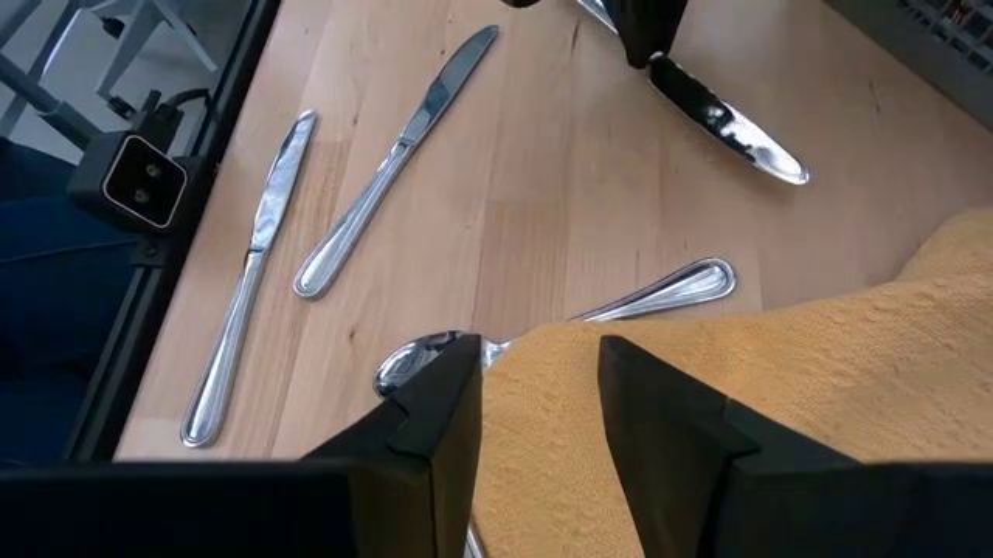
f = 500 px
Question for the scene: gripper goes 3.9 centimeters ahead in its facing direction — is the yellow cloth @ (x=807, y=386) still beyond it? Write 1 for yes and 0 for no.
1
Left or right: where is the yellow cloth @ (x=807, y=386) relative to the jaws? Use a full sentence.
The yellow cloth @ (x=807, y=386) is positioned to the gripper's right.
